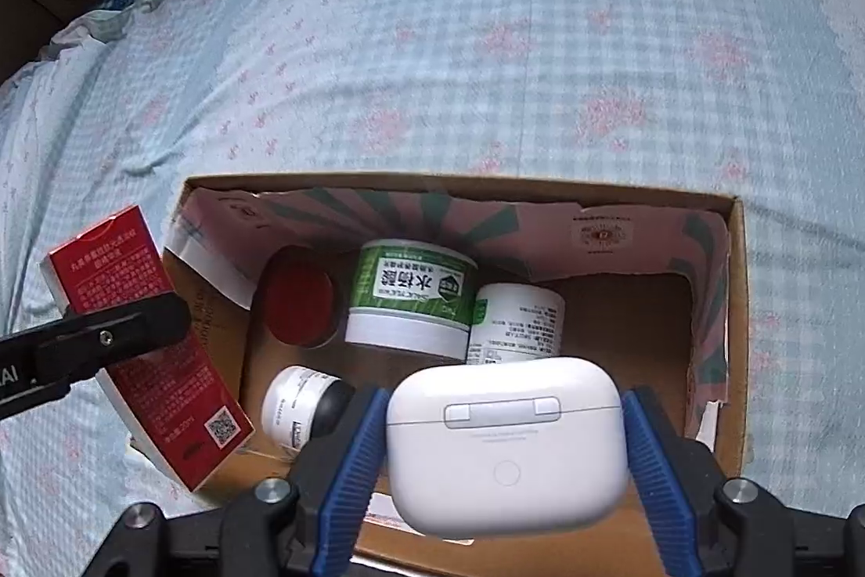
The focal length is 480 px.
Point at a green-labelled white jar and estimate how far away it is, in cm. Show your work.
Pixel: (416, 301)
Edge pixels: (352, 286), (473, 308)
Size in the image = √((473 − 352)² + (308 − 286)²) = 123 px
Physical size ≈ 6.2 cm
Depth = focal length × physical size ÷ size in the image = 480 × 6.2 ÷ 123 = 24.2 cm
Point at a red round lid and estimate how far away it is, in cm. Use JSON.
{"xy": [298, 301], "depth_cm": 27.6}
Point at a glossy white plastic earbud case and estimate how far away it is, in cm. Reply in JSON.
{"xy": [506, 446], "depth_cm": 10.1}
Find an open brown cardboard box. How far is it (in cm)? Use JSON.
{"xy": [734, 337], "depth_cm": 16.4}
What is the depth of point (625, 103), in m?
0.301
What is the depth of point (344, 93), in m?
0.357
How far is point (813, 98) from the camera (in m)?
0.273
